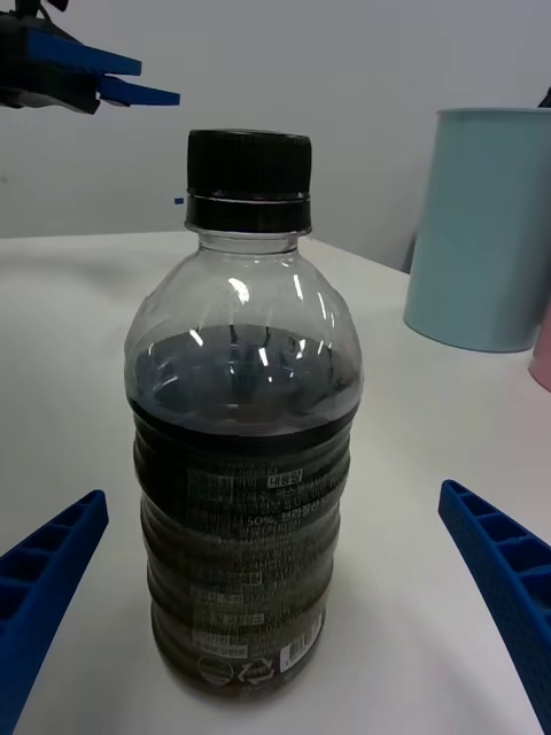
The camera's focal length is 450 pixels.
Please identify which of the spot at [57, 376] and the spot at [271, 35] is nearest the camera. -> The spot at [57, 376]
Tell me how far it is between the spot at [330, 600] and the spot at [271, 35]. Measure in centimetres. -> 160.0 cm
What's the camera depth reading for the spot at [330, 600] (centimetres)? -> 20.0 cm
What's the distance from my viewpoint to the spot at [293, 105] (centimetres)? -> 146.5 cm
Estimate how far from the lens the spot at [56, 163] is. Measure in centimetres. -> 123.0 cm
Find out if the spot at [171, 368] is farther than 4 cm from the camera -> Yes
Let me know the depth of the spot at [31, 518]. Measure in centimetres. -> 23.2 cm
